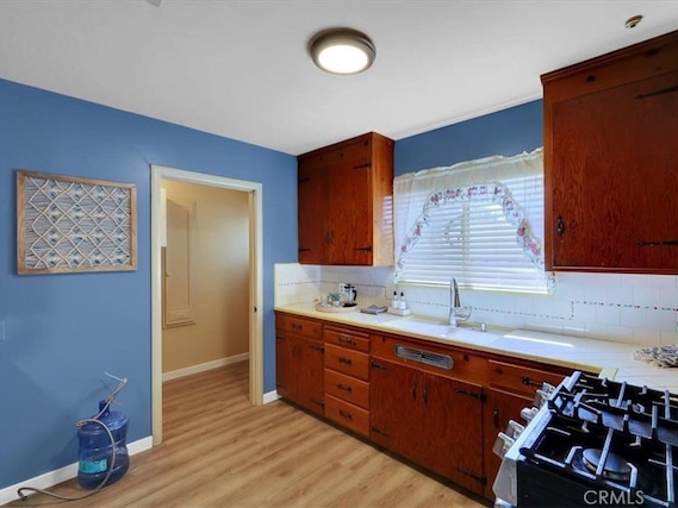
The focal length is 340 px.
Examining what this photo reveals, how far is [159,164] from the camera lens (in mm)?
2624

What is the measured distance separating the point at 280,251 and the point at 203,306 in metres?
1.59

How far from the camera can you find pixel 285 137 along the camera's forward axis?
301cm

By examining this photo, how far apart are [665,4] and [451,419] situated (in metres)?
2.28

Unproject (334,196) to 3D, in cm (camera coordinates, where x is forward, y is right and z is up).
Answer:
(324, -5, 55)

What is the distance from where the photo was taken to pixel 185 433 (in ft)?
8.99

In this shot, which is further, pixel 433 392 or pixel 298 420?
pixel 298 420

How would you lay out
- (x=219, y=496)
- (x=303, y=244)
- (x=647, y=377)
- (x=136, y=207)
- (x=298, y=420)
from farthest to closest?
(x=303, y=244)
(x=298, y=420)
(x=136, y=207)
(x=219, y=496)
(x=647, y=377)

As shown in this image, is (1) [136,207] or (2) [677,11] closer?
(2) [677,11]

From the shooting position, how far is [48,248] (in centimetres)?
212

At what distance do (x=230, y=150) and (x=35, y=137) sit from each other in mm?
1339

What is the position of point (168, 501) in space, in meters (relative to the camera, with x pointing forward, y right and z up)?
(1.99, -1.01, -1.46)

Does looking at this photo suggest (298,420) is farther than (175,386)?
No

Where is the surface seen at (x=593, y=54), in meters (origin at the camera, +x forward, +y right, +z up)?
(1.75, 1.33, 1.04)

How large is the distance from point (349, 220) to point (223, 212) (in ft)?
7.13

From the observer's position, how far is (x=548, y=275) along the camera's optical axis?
223 cm

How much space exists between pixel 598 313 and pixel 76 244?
3.37 meters

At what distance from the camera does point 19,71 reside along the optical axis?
1904 millimetres

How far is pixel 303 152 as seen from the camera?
350 cm

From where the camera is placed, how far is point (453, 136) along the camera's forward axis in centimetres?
271

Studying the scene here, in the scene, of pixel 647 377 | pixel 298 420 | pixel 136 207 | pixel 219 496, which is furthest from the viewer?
pixel 298 420

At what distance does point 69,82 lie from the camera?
6.65 ft

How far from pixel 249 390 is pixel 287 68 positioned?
2.99 meters
